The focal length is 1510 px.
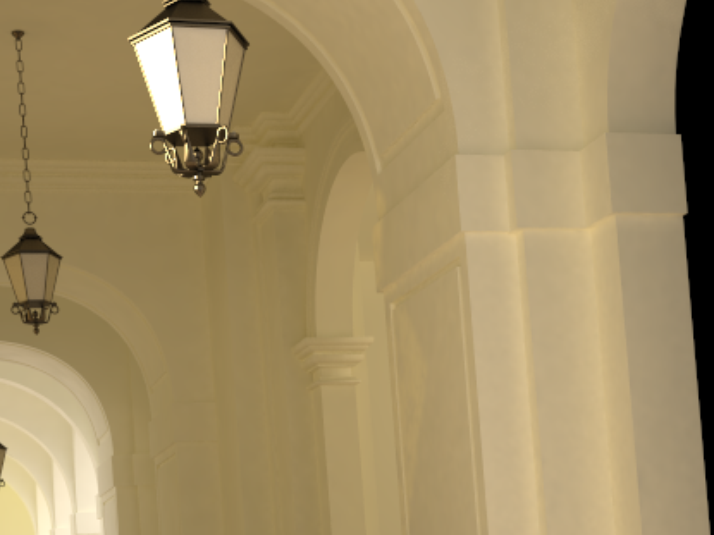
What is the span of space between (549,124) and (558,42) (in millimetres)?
478

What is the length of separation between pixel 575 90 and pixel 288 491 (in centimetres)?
720

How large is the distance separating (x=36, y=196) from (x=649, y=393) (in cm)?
986

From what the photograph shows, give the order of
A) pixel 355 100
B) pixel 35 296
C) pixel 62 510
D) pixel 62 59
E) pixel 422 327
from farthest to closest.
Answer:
pixel 62 510
pixel 62 59
pixel 35 296
pixel 355 100
pixel 422 327

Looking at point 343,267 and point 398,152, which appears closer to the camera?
point 398,152

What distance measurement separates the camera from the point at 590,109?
28.0 feet

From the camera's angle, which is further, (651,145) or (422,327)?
(422,327)

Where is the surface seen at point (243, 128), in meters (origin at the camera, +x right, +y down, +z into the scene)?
(-1.16, -1.38, 15.81)

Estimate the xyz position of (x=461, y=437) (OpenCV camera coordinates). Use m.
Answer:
(0.59, 0.94, 8.39)

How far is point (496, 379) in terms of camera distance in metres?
8.24

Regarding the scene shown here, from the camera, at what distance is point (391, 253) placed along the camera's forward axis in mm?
9435

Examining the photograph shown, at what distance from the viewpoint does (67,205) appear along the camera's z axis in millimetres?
16527

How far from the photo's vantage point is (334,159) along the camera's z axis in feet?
46.6

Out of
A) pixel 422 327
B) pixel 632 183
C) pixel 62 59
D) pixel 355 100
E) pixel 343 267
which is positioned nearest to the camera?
pixel 632 183

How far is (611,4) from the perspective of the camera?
835cm

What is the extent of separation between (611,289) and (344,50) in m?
2.42

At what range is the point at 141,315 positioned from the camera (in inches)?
651

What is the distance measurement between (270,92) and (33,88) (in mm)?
2229

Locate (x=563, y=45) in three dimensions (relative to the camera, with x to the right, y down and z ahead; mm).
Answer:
(1142, -1201, 8727)

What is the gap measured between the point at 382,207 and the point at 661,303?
217cm

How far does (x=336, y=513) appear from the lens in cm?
1438

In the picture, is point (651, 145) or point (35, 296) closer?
point (651, 145)

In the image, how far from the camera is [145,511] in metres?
20.3
